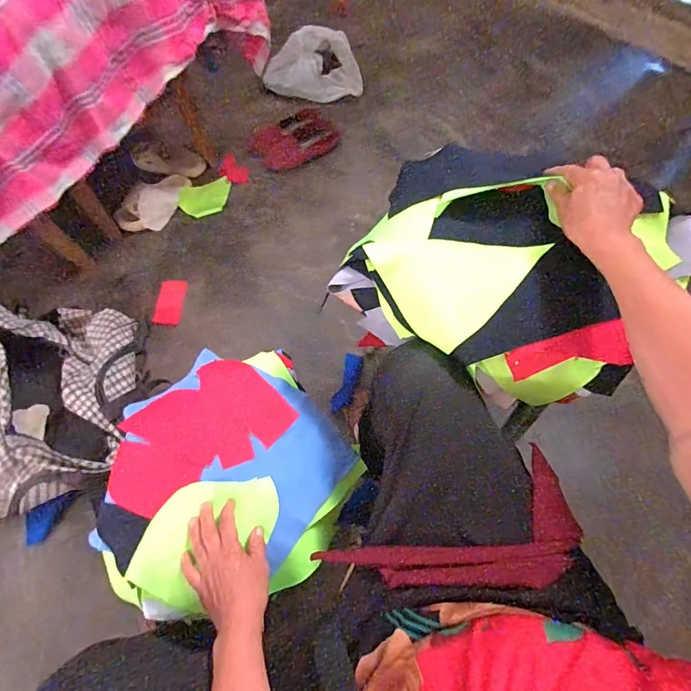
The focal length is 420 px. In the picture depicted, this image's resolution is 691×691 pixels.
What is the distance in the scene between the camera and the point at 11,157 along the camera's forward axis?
759mm

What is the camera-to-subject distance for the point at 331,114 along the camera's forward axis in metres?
1.316

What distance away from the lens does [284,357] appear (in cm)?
71.0

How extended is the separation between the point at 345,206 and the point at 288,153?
0.844 feet

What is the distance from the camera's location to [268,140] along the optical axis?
1259mm

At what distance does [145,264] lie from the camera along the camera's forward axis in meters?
1.064

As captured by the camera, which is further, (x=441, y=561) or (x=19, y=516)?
(x=19, y=516)

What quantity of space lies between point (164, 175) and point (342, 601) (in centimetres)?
115.9

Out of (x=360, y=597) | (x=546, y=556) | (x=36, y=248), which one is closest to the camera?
(x=546, y=556)

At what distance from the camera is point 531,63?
4.445 ft

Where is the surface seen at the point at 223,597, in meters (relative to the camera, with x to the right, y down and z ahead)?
(-0.139, 0.287, 0.483)

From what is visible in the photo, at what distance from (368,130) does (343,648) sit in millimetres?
1312

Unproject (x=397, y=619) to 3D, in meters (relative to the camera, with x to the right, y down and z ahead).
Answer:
(0.050, 0.261, 0.404)

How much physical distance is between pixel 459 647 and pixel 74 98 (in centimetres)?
97.5

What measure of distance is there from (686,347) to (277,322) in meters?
0.826

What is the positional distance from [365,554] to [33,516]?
2.435ft

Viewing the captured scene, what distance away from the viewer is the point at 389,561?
454 mm

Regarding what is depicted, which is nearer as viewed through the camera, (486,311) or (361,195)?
(486,311)

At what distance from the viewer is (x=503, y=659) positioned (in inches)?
11.48

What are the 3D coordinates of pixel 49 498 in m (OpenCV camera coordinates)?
(-0.563, 0.291, 0.806)

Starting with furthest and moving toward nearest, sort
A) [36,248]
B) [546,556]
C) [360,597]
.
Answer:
[36,248]
[360,597]
[546,556]

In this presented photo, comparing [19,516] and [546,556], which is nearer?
[546,556]

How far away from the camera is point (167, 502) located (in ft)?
1.880
